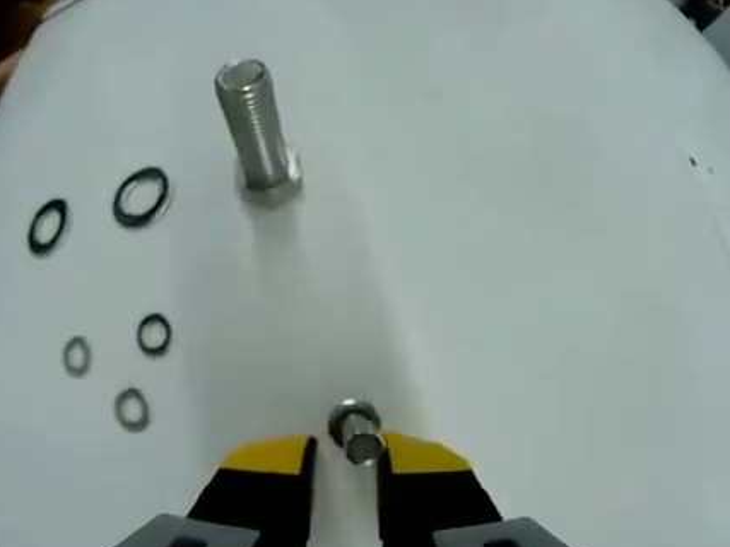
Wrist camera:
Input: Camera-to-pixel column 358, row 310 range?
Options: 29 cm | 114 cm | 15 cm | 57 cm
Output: 15 cm
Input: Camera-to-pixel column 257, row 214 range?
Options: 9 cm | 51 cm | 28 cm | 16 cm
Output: 16 cm
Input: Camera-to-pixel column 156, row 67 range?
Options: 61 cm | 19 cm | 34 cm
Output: 19 cm
